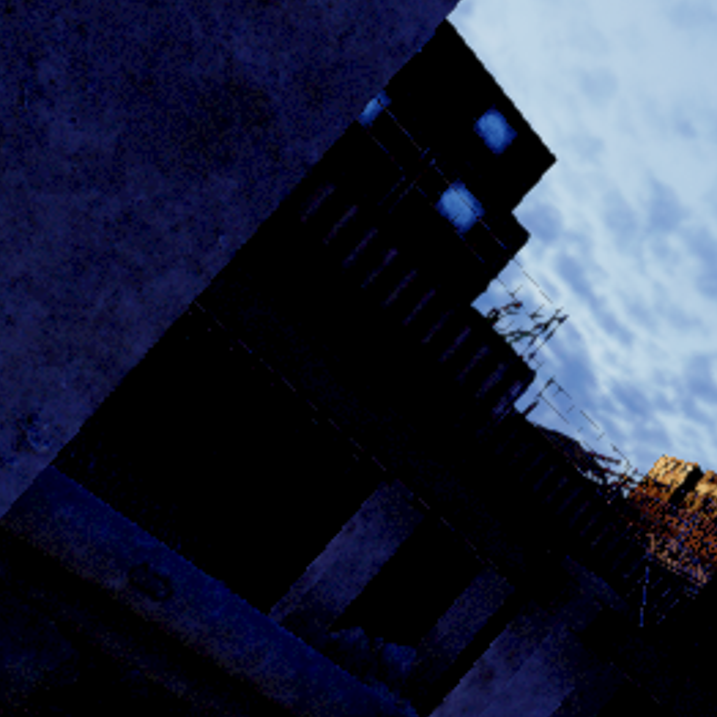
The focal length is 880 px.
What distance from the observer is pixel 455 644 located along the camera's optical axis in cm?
1804

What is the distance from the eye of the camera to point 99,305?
1346mm

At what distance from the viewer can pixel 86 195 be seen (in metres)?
1.33

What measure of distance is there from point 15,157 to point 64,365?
27 cm

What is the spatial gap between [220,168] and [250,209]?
0.07m

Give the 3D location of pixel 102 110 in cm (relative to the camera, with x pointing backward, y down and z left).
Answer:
(-133, -31, 32)

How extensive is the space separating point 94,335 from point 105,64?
35 centimetres

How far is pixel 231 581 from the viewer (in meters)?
16.0

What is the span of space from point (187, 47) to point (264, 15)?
0.38ft

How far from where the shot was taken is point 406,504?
39.9ft

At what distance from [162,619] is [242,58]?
790 cm

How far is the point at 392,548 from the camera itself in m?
12.2

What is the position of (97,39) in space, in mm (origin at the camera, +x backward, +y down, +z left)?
(-1324, -390, 322)

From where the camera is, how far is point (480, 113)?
22.0m

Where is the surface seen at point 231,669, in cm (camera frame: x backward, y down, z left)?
(-873, 318, 128)

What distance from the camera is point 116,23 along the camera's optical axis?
4.36 ft

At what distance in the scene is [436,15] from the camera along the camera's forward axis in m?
1.43
